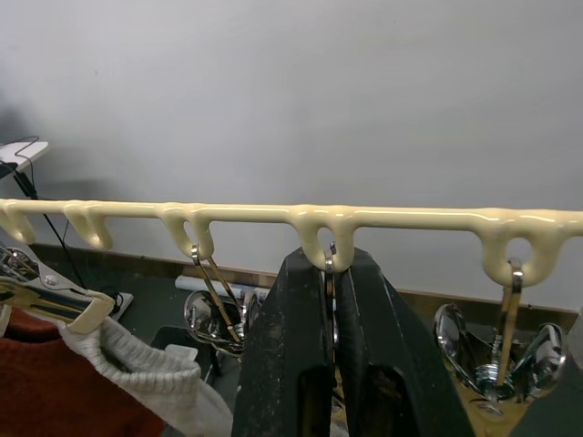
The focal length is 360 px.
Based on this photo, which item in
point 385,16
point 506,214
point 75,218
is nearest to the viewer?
point 506,214

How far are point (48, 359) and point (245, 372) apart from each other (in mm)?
177

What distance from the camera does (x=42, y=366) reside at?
18.4cm

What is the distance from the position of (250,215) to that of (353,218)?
1.02 inches

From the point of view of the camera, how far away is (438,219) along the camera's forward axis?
77 millimetres

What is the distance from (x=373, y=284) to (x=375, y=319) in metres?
0.010

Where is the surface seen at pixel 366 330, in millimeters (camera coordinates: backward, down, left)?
(-65, 20, -13)

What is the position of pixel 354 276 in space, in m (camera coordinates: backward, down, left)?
(-0.079, 0.012, -0.014)

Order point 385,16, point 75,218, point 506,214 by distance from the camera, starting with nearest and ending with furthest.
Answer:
point 506,214 → point 75,218 → point 385,16

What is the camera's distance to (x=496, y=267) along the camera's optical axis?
3.10 inches

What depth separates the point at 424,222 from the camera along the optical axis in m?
0.077

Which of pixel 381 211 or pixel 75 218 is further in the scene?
pixel 75 218

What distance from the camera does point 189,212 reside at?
0.093 meters

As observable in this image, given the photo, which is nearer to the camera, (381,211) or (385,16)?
(381,211)

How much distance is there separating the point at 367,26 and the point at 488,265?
67.6 centimetres

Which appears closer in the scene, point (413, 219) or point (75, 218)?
point (413, 219)

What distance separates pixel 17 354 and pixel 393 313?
0.627ft

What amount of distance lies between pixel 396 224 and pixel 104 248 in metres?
0.090

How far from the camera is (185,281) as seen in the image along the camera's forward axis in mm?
1197

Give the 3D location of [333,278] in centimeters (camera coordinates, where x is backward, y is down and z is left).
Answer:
(-8.5, 1.4, -1.0)

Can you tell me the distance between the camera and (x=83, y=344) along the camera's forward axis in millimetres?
152

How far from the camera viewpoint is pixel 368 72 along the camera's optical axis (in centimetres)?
69.0

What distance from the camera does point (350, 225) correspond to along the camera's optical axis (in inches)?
3.10
